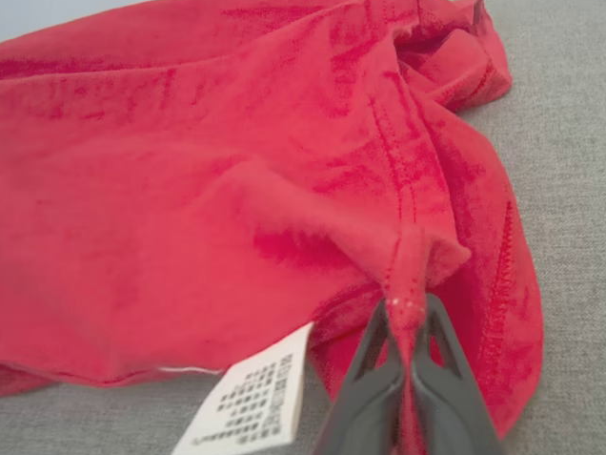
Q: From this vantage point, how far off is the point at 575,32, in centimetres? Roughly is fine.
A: Close to 25 cm.
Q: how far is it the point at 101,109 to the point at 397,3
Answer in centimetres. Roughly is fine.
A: Somewhere around 16 cm.
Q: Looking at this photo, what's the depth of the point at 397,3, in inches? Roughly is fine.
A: I'd say 10 in.
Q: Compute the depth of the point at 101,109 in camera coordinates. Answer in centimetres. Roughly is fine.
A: It's 27 cm away.
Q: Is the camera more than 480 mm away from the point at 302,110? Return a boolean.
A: false
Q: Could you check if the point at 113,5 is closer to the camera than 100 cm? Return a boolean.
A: true
